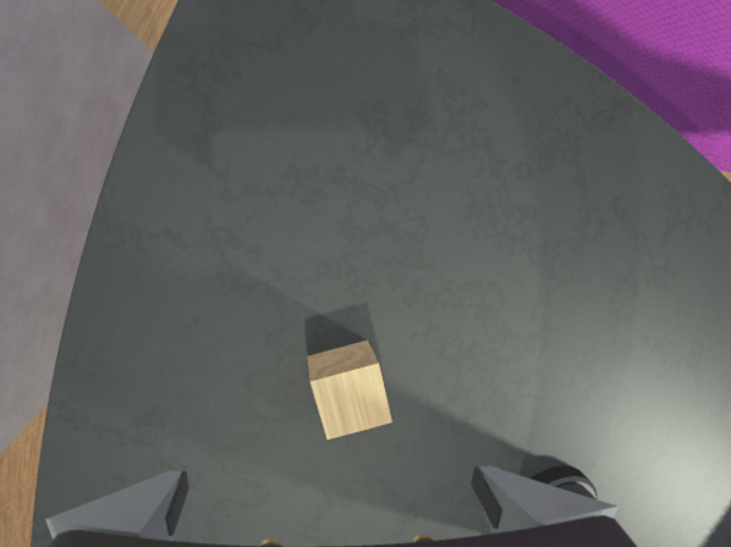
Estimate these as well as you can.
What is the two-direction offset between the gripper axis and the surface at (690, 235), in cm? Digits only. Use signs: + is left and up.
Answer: (-30.8, 7.1)
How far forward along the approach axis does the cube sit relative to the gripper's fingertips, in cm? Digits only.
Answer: 12.3
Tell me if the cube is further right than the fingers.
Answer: Yes
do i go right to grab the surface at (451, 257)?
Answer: Yes
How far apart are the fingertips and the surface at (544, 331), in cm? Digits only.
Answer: 23.5
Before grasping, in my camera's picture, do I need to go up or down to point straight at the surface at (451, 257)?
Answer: up
